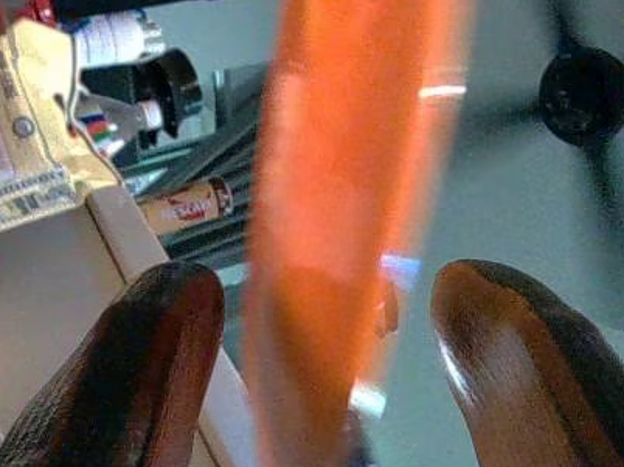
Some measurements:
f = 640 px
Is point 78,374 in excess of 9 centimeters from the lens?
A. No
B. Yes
A. No
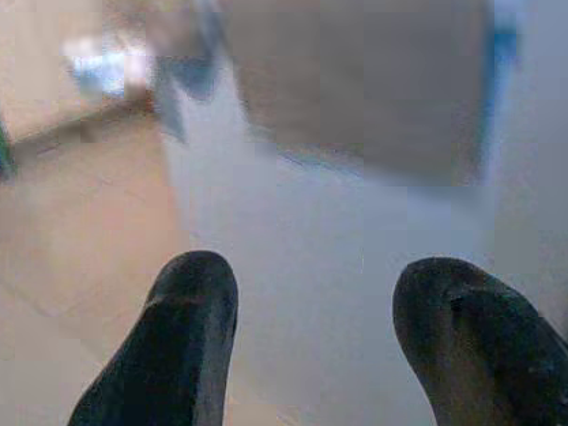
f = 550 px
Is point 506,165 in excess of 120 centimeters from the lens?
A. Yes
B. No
B. No
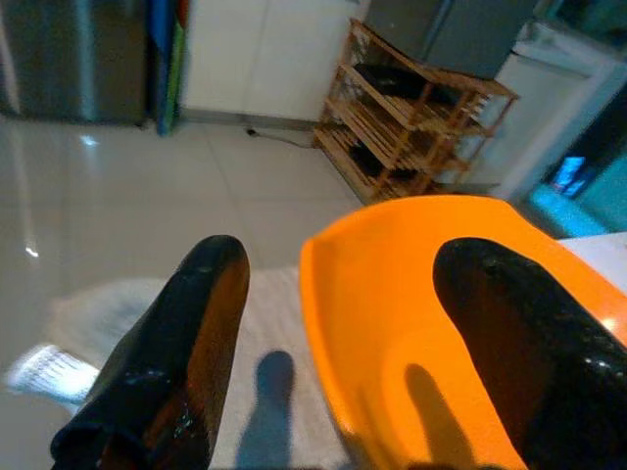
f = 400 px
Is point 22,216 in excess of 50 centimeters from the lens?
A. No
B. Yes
B. Yes
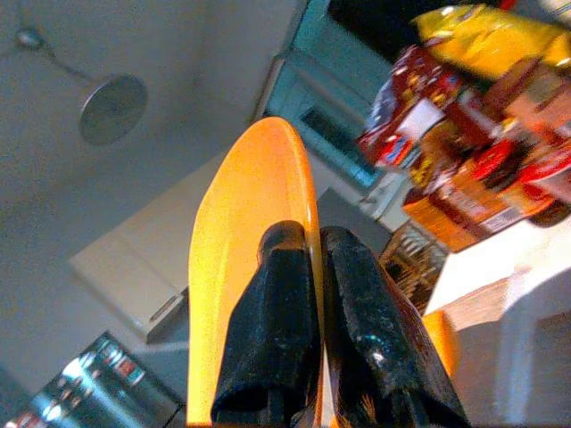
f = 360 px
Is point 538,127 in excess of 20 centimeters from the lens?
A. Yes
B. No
A. Yes
